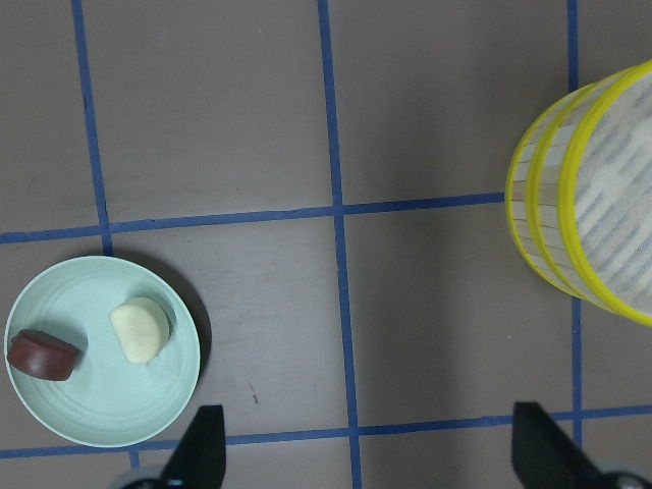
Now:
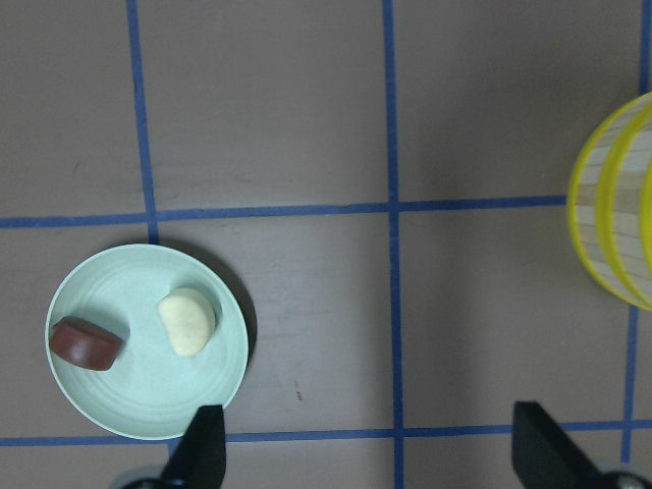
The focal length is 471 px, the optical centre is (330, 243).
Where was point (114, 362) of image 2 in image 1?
[73, 372]
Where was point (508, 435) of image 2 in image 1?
[460, 430]
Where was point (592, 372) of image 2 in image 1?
[541, 364]
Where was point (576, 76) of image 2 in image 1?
[506, 78]
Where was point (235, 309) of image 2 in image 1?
[187, 316]
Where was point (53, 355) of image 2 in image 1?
[11, 367]
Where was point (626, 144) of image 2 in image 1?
[547, 140]
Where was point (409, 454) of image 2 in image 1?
[366, 453]
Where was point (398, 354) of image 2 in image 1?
[351, 353]
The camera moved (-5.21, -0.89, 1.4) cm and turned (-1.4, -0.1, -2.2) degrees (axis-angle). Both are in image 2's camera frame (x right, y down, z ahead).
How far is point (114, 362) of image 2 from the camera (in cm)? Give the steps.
Match in image 1: (73, 372)
Lens distortion: small
Without the rotation = (73, 372) rotated by (1.4, 0.1, 2.2) degrees = (71, 350)
Disparity in x = 71 − 114 = -43 px
Pixels from centre = 71 − 330 = -259 px
Depth = (focal length × move right − pixels from centre × move ahead) / disparity = (471 × (-5.21) − (-259) × 1.4) / (-43) = (-2453.91 − (-362.6)) / (-43) = -2091.31 / (-43) = 48.6 cm
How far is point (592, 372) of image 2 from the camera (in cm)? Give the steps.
Match in image 1: (541, 364)
Lens distortion: small
Without the rotation = (541, 364) rotated by (1.4, 0.1, 2.2) degrees = (536, 360)
Disparity in x = 536 − 592 = -56 px
Pixels from centre = 536 − 330 = 206 px
Depth = (focal length × move right − pixels from centre × move ahead) / disparity = (471 × (-5.21) − 206 × 1.4) / (-56) = (-2453.91 − 288.4) / (-56) = -2742.31 / (-56) = 49.0 cm
